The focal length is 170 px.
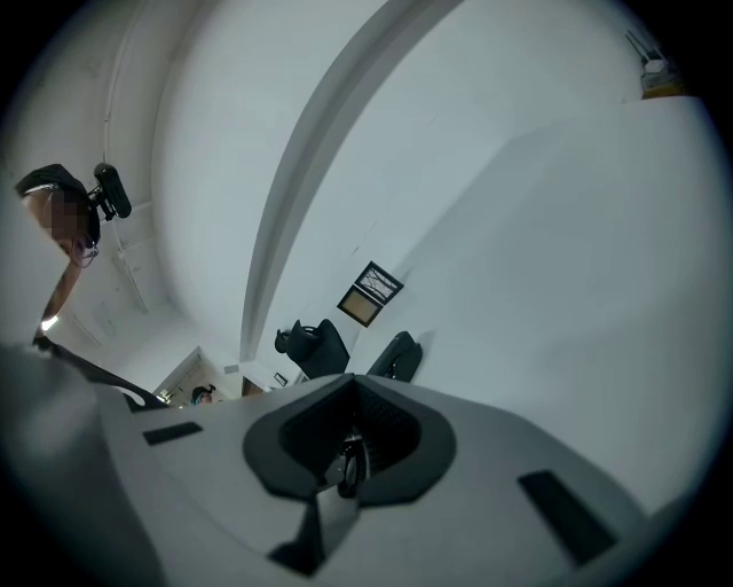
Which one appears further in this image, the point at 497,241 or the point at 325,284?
the point at 325,284

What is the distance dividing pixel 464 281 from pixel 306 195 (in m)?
0.811

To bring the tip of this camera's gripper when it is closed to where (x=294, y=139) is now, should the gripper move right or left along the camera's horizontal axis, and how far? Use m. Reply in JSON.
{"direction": "left", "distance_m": 0.271}

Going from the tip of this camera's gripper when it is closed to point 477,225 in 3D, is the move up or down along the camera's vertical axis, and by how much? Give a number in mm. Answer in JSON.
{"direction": "up", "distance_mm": 213}

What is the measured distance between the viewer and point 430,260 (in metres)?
0.512

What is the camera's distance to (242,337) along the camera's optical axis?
145.9 centimetres

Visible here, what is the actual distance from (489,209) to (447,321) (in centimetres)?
30.1

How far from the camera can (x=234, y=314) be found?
1.274 m

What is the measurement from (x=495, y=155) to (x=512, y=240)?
586 millimetres

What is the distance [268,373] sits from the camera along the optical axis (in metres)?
2.035

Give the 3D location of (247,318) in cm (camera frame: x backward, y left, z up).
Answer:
(-133.2, 100.4, -23.2)

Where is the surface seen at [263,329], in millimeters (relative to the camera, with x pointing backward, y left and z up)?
(-1494, 946, -362)

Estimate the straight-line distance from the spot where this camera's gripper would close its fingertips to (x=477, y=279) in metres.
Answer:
0.266

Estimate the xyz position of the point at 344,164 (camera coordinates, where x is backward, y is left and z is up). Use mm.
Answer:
(-660, 86, 558)

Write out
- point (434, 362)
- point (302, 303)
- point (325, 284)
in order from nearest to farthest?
1. point (434, 362)
2. point (325, 284)
3. point (302, 303)

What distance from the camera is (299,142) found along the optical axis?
1.883 feet

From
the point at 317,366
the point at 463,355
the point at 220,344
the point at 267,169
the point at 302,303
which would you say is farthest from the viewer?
the point at 220,344

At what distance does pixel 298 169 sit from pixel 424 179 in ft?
1.897

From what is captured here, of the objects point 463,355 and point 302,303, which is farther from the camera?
point 302,303

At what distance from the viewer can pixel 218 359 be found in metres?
1.792

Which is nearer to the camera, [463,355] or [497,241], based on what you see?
[463,355]

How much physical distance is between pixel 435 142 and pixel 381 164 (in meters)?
0.235

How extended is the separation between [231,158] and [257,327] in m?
1.404

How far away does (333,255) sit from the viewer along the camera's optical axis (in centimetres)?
90.6

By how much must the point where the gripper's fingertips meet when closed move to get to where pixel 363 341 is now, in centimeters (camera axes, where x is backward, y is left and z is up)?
(-49.5, -0.6, -12.3)

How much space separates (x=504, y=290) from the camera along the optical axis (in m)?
0.197

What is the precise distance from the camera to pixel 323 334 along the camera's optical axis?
77.3 centimetres
